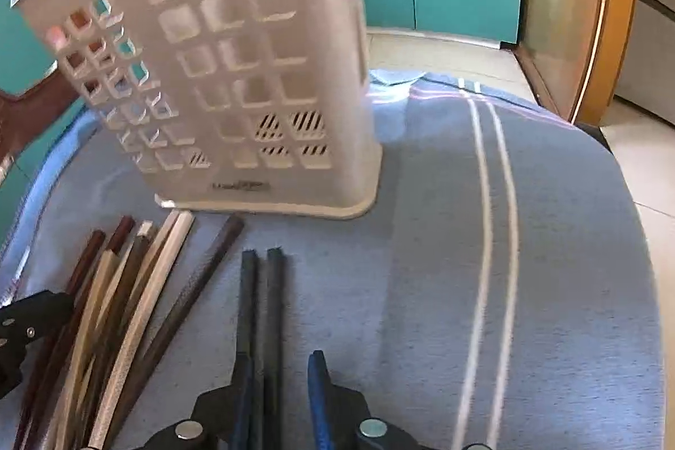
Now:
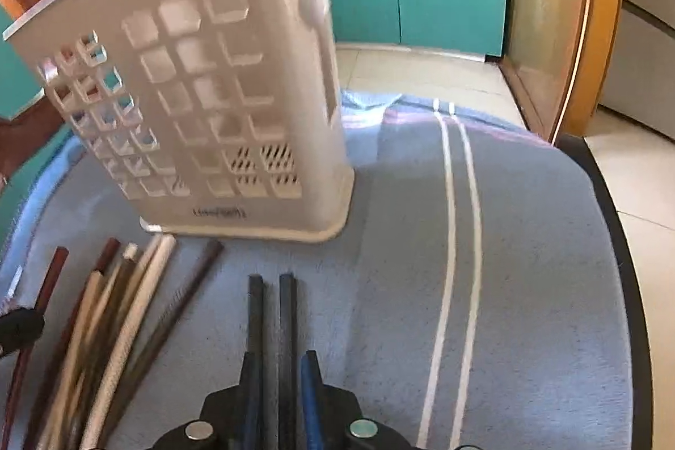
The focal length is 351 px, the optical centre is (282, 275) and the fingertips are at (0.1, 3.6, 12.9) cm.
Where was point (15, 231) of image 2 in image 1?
[23, 211]
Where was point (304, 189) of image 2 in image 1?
[334, 160]
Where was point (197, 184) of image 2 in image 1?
[218, 155]
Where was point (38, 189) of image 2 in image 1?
[46, 169]
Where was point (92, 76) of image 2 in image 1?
[106, 41]
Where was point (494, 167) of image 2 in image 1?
[525, 147]
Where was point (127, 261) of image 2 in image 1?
[141, 240]
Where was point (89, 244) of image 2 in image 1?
[101, 224]
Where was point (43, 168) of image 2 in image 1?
[52, 147]
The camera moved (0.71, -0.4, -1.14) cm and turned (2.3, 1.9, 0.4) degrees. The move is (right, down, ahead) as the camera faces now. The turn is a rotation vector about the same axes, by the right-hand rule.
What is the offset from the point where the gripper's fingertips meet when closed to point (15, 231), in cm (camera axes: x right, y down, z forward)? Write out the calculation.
In image 1: (23, 211)
Lens distortion: too large to triangulate
Depth ≈ 22.5 cm
Right of the camera ≈ -22.0 cm
Down from the camera ≈ -3.6 cm
From the fingertips = (right, down, depth) − fingertips = (-22.0, -3.6, 22.5) − (0.1, 3.6, 12.9) = (-22.1, -7.2, 9.6) cm
Is that point where the fingertips would close? no
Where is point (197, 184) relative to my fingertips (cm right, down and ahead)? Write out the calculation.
In image 1: (218, 155)
Lens distortion: too large to triangulate
Depth ≈ 16.7 cm
Right of the camera ≈ -4.3 cm
Down from the camera ≈ -4.5 cm
From the fingertips = (right, down, depth) − fingertips = (-4.3, -4.5, 16.7) − (0.1, 3.6, 12.9) = (-4.4, -8.1, 3.8) cm
Is that point where the fingertips would close? no
